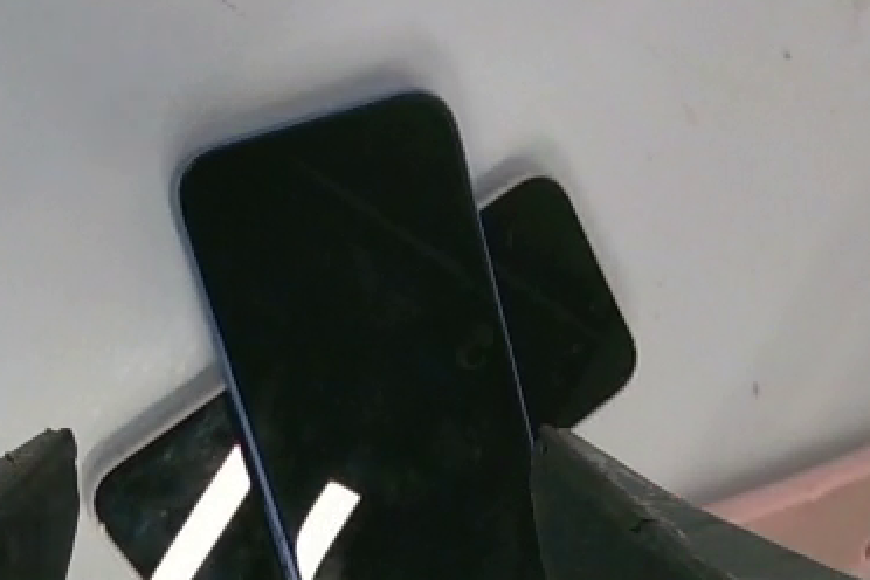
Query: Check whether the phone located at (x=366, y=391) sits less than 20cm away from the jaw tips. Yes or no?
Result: yes
